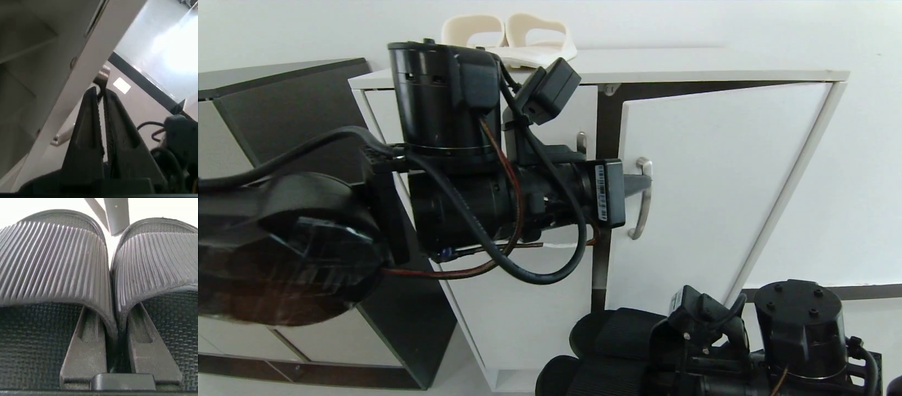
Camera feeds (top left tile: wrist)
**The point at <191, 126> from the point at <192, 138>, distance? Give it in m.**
0.017 m

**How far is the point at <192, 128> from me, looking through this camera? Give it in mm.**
242 mm

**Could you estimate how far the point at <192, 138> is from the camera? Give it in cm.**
23.6 cm

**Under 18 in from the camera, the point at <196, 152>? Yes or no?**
Yes

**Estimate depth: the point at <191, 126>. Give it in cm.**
24.4 cm

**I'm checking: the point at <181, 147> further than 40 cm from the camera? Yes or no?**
No

